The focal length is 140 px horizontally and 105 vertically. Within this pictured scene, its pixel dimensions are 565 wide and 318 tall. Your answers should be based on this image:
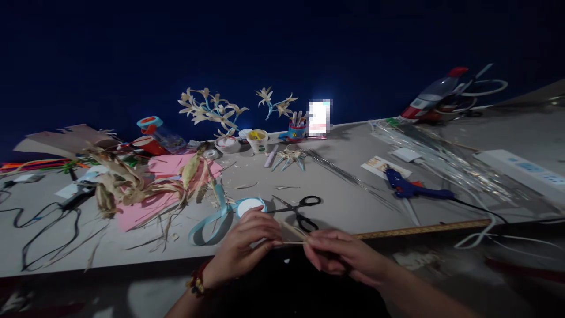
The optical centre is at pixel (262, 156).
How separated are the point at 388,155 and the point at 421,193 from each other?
0.526 ft

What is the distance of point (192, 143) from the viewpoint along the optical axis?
0.56 m

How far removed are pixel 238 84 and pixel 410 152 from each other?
70.1cm

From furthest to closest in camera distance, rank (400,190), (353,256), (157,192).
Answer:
(157,192)
(400,190)
(353,256)

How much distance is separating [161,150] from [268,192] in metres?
0.49

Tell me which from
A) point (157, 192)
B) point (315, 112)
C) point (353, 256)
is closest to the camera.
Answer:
point (353, 256)

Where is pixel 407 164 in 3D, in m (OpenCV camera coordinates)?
(0.434, 0.030, 0.414)

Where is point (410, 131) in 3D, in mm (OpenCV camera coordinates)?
(534, -123, 500)

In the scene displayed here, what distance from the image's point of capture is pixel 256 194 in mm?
392

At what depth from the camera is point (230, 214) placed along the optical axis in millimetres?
362

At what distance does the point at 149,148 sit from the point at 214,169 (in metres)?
0.31

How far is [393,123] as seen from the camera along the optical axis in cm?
54.8

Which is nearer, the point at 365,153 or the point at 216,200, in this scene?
the point at 216,200

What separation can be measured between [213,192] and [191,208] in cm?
7.7

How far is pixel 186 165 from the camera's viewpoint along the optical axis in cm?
46.6

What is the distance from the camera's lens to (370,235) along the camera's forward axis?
11.68 inches

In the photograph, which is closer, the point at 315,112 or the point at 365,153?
the point at 365,153

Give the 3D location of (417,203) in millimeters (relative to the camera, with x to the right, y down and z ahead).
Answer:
(380, 150, 339)

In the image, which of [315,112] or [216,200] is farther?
[315,112]

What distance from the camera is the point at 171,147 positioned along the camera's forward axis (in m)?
0.55

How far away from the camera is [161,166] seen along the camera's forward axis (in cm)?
50.9

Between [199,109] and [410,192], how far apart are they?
554 mm

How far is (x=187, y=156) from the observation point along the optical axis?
0.54m
